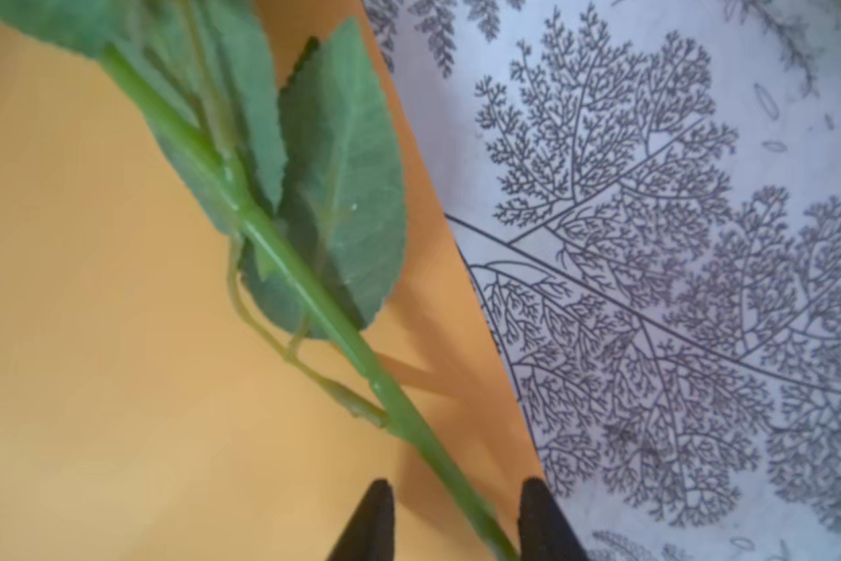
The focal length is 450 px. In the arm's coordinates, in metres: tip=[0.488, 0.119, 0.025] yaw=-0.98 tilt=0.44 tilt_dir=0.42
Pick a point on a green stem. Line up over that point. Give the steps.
Green stem: pixel (408, 425)
Spot straight below the gripper: (449, 493)
Offset right in the picture ≈ -0.009 m
Offset up in the picture ≈ 0.017 m
Picture right, in the arm's axes = (cos(yaw), sin(yaw)) = (cos(-0.98), sin(-0.98)) = (0.557, -0.830)
Picture up, in the arm's axes = (-sin(yaw), cos(yaw)) = (0.830, 0.557)
Move = offset right × picture right + offset up × picture up = -0.009 × (0.557, -0.830) + 0.017 × (0.830, 0.557) = (0.009, 0.017) m
Goal = tip + move = (0.488, 0.119) + (0.009, 0.017) = (0.497, 0.136) m
Length of the move = √(0.009² + 0.017²) = 0.019 m
Lined up before the move (within 0.02 m)? 0.019 < 0.02, so yes
